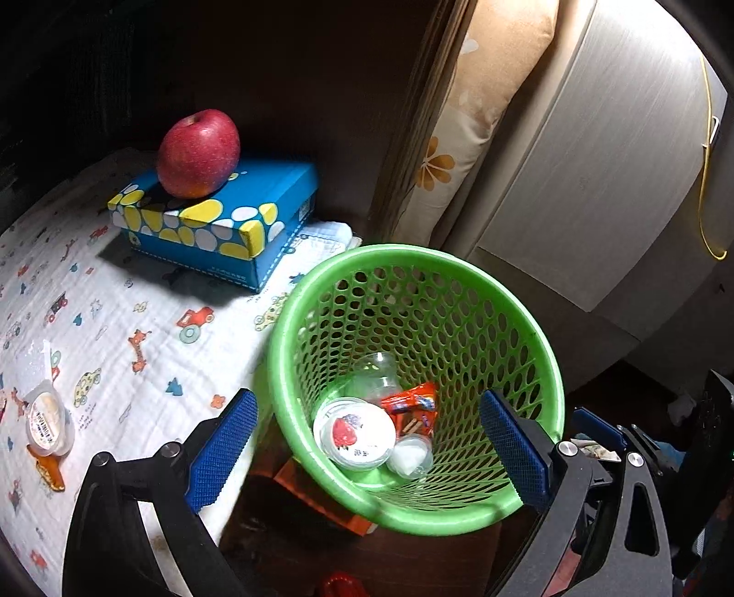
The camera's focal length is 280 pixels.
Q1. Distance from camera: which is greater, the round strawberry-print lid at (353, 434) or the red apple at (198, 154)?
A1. It would be the round strawberry-print lid.

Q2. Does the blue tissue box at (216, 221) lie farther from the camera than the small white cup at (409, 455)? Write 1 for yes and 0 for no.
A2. 0

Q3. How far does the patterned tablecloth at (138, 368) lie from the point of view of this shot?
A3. Roughly 19.8 cm from the viewpoint.

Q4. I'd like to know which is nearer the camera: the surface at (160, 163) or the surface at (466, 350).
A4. Looks like the surface at (160, 163).

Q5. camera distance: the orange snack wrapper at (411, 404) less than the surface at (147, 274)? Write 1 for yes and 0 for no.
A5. 0

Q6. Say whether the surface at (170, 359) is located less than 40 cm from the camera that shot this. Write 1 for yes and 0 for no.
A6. 1

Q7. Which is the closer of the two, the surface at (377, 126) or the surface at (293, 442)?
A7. It's the surface at (293, 442).

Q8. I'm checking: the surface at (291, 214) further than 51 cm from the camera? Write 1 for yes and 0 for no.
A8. 0

